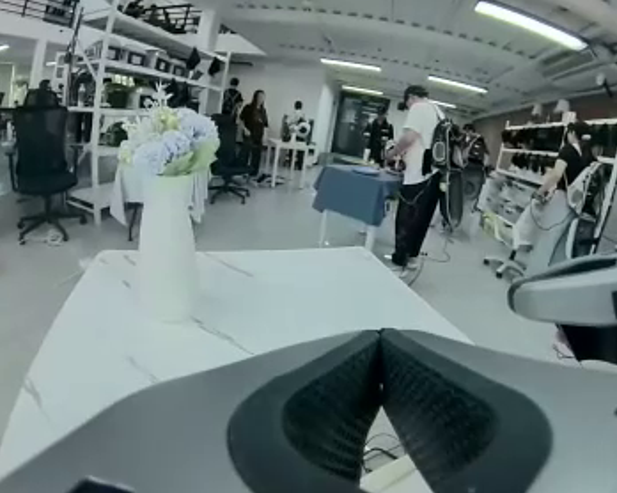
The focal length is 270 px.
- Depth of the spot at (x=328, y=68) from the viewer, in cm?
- roughly 410.8 centimetres
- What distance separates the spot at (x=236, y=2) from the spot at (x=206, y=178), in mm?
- roughly 3109 millimetres
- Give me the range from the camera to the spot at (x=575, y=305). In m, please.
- roughly 0.112 metres
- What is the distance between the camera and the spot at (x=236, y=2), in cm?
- roughly 317.2 centimetres
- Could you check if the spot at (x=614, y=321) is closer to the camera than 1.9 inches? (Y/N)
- N
